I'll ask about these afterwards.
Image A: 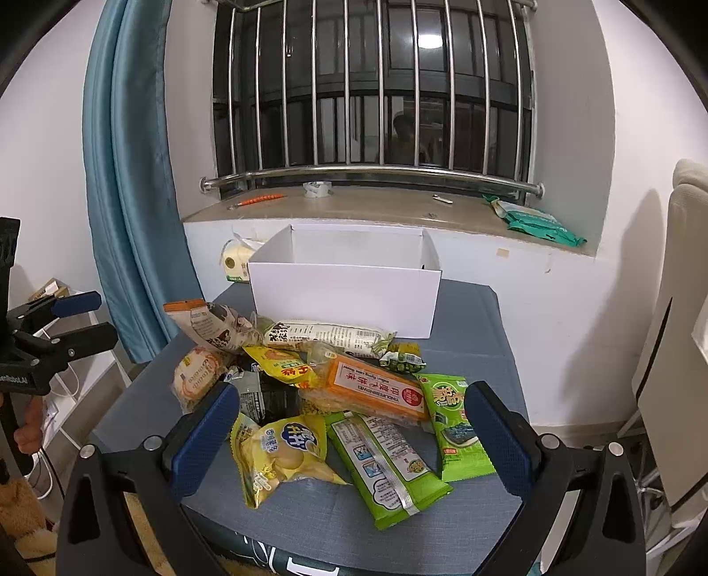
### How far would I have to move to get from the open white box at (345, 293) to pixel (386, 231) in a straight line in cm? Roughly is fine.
21

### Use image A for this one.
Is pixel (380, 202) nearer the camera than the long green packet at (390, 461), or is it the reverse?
long green packet at (390, 461)

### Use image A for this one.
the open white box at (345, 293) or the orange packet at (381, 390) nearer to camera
orange packet

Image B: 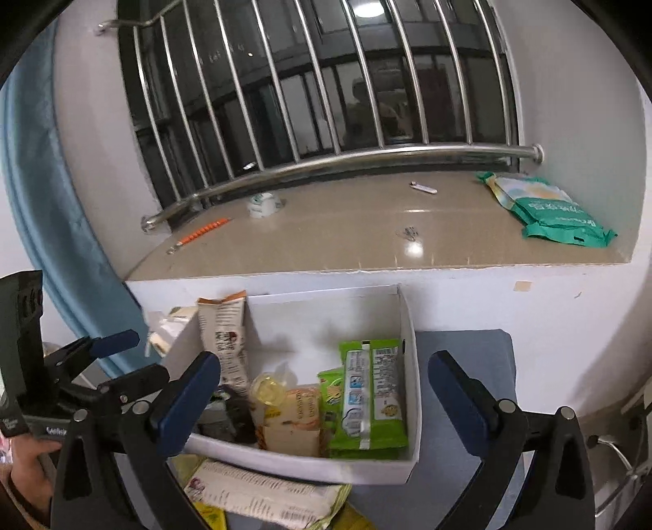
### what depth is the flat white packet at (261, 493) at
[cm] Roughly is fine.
18

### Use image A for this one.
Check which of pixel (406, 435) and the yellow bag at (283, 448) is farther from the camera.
pixel (406, 435)

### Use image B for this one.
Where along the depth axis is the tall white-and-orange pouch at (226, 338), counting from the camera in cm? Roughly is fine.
31

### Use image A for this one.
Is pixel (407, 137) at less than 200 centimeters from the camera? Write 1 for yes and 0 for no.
1

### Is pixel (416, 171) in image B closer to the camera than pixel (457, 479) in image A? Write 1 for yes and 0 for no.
0

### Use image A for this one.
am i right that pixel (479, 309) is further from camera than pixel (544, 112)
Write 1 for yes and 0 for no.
0

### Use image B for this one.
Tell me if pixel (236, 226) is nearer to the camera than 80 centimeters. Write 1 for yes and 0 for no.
1

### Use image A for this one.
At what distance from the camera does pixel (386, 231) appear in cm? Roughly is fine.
54

